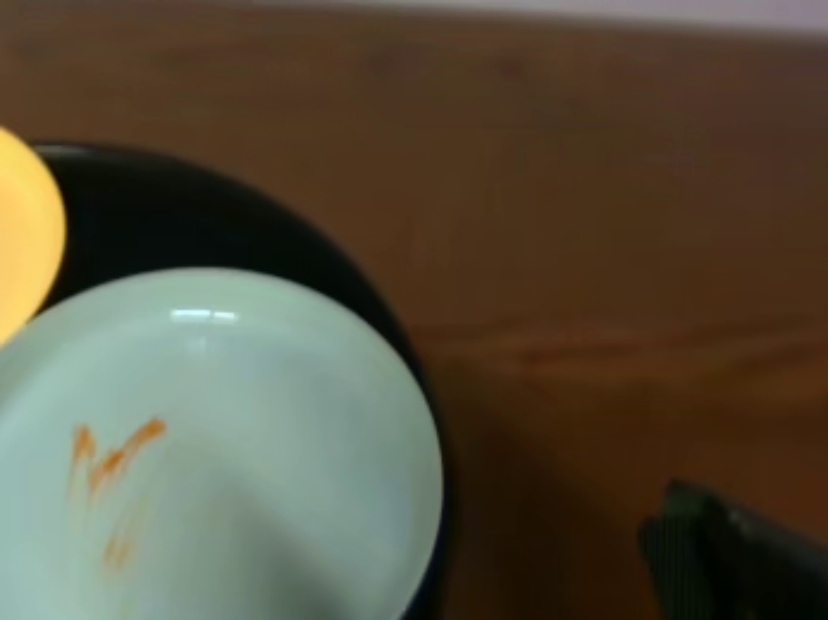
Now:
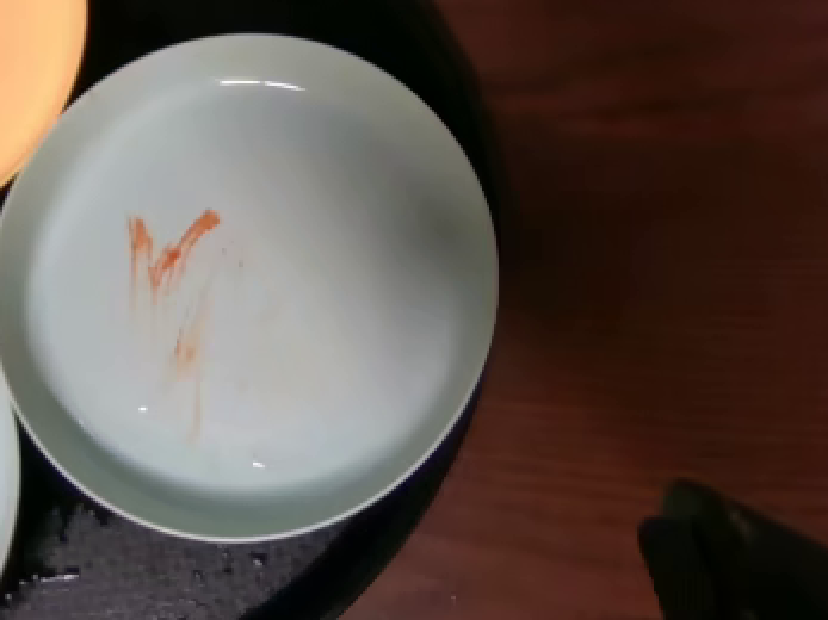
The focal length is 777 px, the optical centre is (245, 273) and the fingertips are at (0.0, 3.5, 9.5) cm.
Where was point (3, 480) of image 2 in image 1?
out of view
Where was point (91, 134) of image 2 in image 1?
[49, 349]
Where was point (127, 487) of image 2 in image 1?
out of view
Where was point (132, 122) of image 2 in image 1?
[90, 341]
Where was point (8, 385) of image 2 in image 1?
out of view
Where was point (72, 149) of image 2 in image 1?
[28, 360]
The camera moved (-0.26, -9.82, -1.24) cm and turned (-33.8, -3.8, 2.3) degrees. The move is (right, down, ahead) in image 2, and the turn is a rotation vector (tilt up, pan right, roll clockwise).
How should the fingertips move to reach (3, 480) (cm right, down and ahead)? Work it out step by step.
Same point in image 1: out of view, so can't triangulate
Depth by eye ≈ 27.9 cm
Right of the camera = (x - centre x) · depth / focal length = (3 - 245) · 27.9 / 777 = -8.7 cm
Down from the camera = (y - centre y) · depth / focal length = (480 - 273) · 27.9 / 777 = 7.4 cm
Offset = (right, down, depth) - fingertips = (-8.7, 7.4, 27.9) - (0.0, 3.5, 9.5) = (-8.7, 3.9, 18.4) cm
If I closed now, would that point be between the fingertips? no
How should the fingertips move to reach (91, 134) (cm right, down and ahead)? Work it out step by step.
Same point in image 1: (49, 349)
Lens distortion: small
With the camera's turn undone = (49, 349) rotated by (33.8, 3.8, -2.3) degrees = (77, -133)
Disparity in y = -133 - 134 = -267 px
Pixels from centre = -133 - 273 = -406 px
Depth = (focal length · move down - pixels from centre · move ahead) / disparity = (777 · (-9.82) - (-406) · (-1.24)) / (-267) = (-7630.14 - 503.44) / (-267) = -8133.58 / (-267) = 30.5 cm
Right of the camera = (x - centre x) · depth / focal length = (91 - 245) · 30.5 / 777 = -6.0 cm
Down from the camera = (y - centre y) · depth / focal length = (134 - 273) · 30.5 / 777 = -5.5 cm
Offset = (right, down, depth) - fingertips = (-6.0, -5.5, 30.5) - (0.0, 3.5, 9.5) = (-6.0, -9.0, 21.0) cm
If I closed now, would that point be between the fingertips? no
